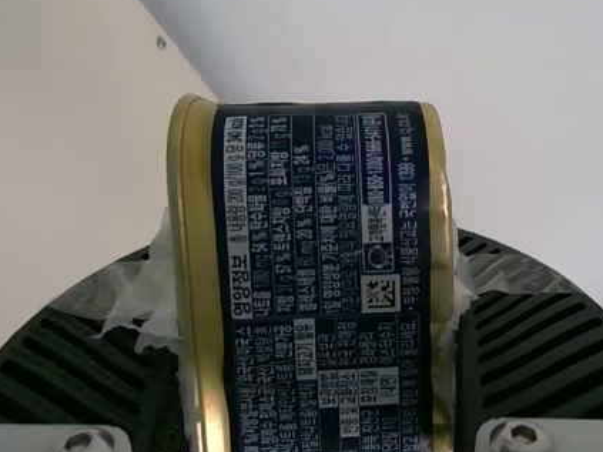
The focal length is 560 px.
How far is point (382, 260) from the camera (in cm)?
9.5
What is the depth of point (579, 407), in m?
0.077
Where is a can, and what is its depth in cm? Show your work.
Position in the image: (311, 218)
Edges: (183, 333), (450, 316)
Span in pixels = sqrt((450 - 183)**2 + (333 - 316)**2) = 268 px
True span ~ 4.6 cm
Distance from the camera = focal length * true span / span in pixels = 560 * 4.6 / 268 = 9.6 cm
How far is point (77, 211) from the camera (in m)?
0.523
